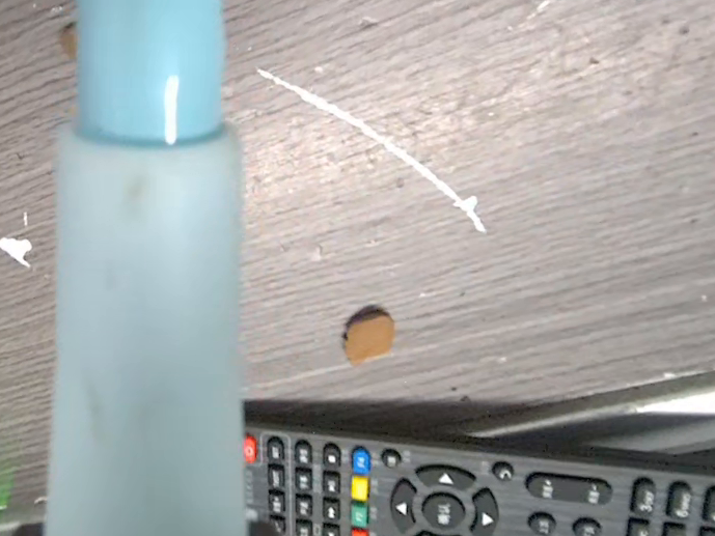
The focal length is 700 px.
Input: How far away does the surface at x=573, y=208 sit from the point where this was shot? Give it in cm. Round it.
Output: Approx. 22 cm
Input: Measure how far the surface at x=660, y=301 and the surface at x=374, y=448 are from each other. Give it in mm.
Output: Approx. 90 mm
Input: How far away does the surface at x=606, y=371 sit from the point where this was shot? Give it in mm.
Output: Approx. 249 mm
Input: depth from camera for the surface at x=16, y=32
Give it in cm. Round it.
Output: Approx. 17 cm
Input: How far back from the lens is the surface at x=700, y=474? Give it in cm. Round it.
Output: Approx. 25 cm
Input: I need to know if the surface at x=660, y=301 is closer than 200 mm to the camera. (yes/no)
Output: No
